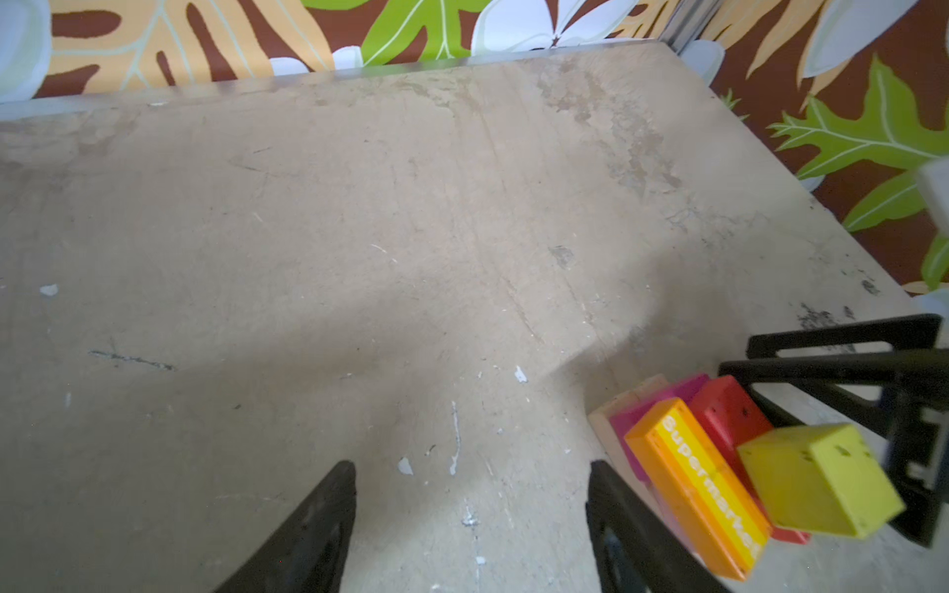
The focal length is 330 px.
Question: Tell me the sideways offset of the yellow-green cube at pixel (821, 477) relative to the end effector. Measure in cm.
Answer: right 12.6 cm

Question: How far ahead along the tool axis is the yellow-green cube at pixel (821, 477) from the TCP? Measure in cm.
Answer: roughly 1.6 cm

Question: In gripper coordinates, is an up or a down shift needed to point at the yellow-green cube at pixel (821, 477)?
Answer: down

